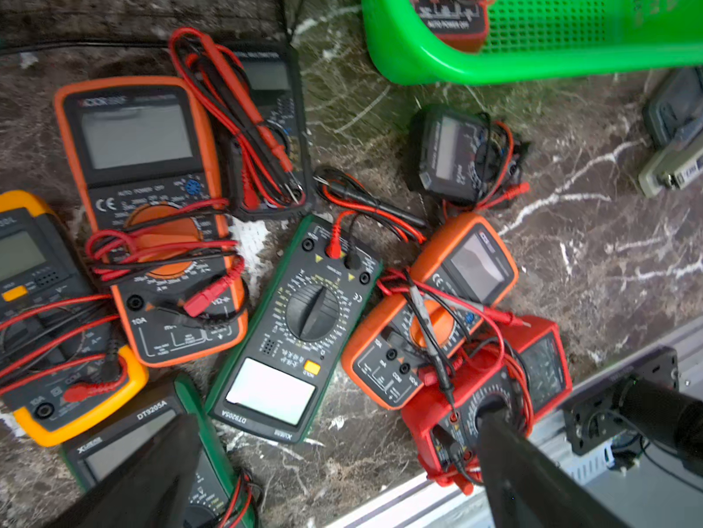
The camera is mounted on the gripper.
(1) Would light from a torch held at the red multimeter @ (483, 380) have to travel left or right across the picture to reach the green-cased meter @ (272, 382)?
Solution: left
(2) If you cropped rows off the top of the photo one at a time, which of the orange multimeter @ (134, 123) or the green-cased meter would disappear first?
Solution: the orange multimeter
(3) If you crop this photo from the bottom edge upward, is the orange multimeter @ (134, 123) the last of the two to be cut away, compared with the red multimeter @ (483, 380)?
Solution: yes
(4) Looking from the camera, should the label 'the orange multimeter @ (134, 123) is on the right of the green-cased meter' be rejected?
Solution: yes
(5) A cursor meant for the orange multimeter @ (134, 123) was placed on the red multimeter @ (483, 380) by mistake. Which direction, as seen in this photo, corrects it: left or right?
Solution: left
